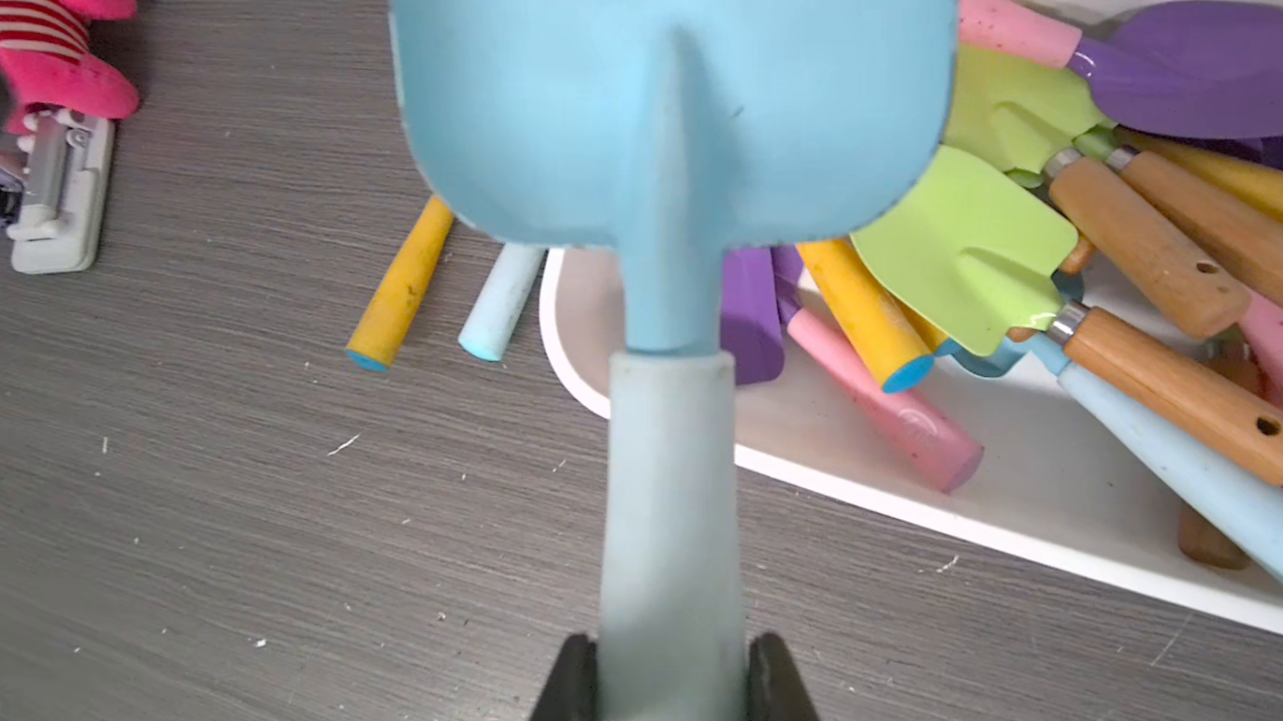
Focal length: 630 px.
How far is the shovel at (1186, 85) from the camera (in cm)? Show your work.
Physical span ≈ 5.7 cm
Edge pixels: (1183, 134), (1193, 1)
Apparent span = sqrt((1193 - 1183)^2 + (134 - 1)^2) = 133 px
Depth = focal length * physical span / apparent span = 630 * 5.7 / 133 = 27.0 cm
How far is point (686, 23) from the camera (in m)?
0.09
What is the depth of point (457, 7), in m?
0.09
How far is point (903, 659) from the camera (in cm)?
29.5
